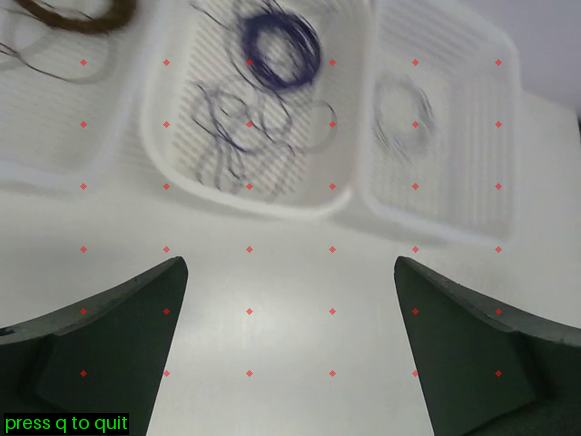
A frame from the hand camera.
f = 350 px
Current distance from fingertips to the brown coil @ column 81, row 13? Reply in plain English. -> The distance separating the brown coil @ column 81, row 13 from the fingertips is 42.1 cm.
